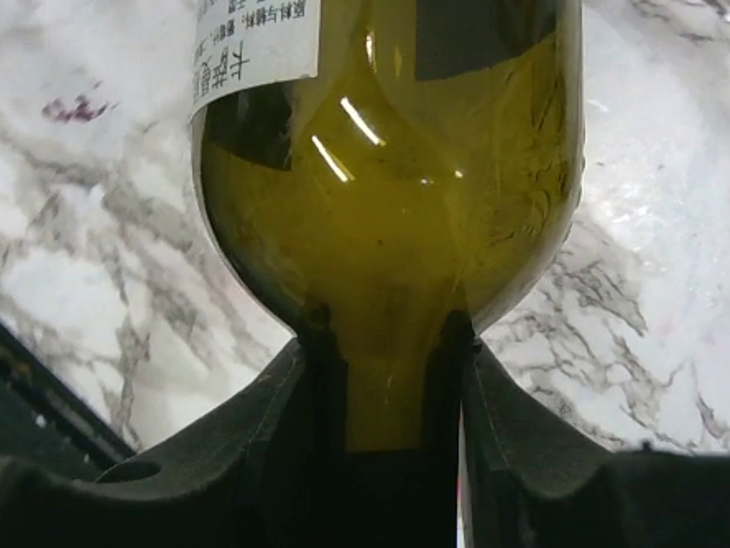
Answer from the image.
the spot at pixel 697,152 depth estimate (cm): 24.6
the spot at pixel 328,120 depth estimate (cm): 9.4
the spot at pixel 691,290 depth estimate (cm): 26.0
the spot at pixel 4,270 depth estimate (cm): 28.7
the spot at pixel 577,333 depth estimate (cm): 26.9
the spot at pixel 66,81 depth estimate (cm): 26.5
